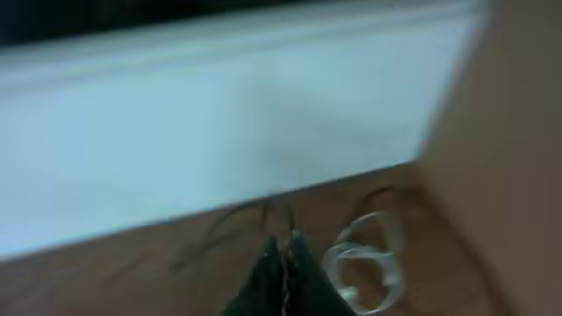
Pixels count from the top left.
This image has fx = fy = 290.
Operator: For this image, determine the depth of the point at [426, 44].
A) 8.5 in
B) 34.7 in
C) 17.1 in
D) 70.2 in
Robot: C
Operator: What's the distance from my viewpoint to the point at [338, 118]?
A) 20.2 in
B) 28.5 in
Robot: A
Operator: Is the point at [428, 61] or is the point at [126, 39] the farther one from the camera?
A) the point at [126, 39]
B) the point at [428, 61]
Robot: B
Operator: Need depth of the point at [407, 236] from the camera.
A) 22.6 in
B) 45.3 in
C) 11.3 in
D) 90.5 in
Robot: A
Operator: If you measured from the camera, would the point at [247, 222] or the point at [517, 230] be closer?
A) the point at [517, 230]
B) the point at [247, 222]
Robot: A
